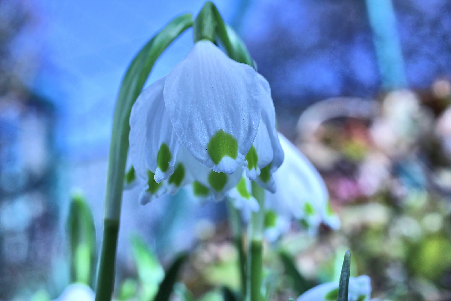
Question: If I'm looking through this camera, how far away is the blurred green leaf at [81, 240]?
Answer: approx. 0.125 meters

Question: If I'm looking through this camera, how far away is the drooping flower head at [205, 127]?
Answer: approx. 0.073 meters

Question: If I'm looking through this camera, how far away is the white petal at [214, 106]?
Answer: approx. 0.074 meters

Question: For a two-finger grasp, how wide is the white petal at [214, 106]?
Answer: approx. 0.015 meters

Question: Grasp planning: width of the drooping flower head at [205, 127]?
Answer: approx. 0.027 meters

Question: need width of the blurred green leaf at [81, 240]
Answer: approx. 0.008 meters

